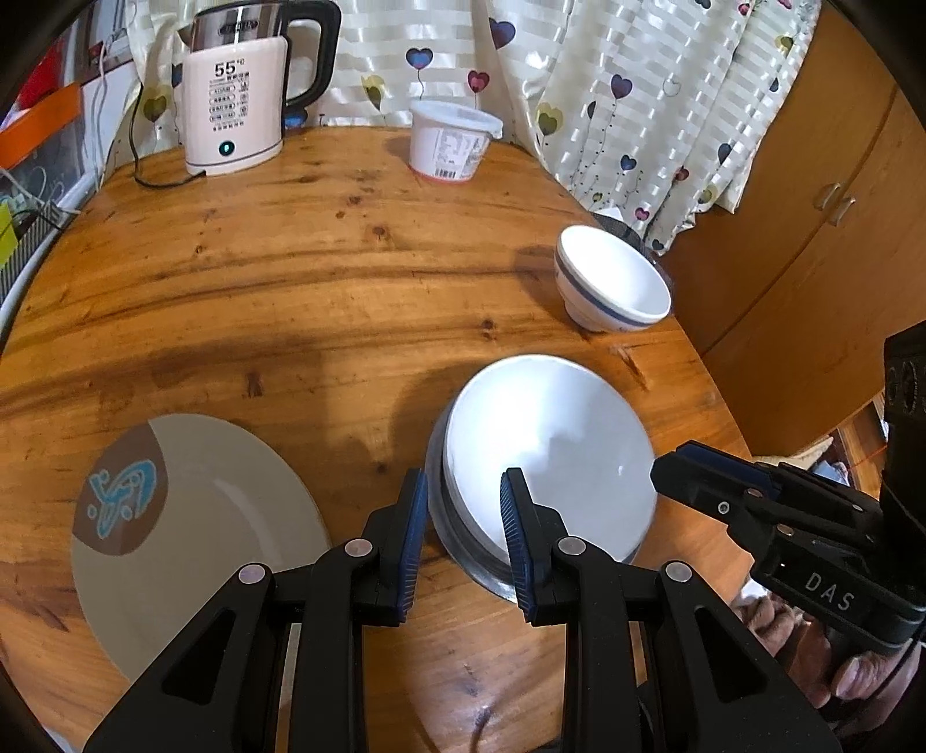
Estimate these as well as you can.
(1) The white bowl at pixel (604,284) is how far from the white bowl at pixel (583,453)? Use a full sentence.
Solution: In the real scene, the white bowl at pixel (583,453) and the white bowl at pixel (604,284) are separated by 20.5 cm, point to point.
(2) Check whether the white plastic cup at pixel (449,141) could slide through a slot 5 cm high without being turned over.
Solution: nope
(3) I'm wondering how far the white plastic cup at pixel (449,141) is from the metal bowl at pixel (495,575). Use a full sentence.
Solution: Measured point to point, the metal bowl at pixel (495,575) and the white plastic cup at pixel (449,141) are 41.9 cm apart.
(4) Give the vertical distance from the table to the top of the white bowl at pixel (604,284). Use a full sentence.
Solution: The top of the white bowl at pixel (604,284) is 6.1 cm above the table.
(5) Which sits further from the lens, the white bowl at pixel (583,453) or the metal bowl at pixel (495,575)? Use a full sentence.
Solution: Comparing how far the metal bowl at pixel (495,575) and the white bowl at pixel (583,453) are from the camera, the farther is the white bowl.
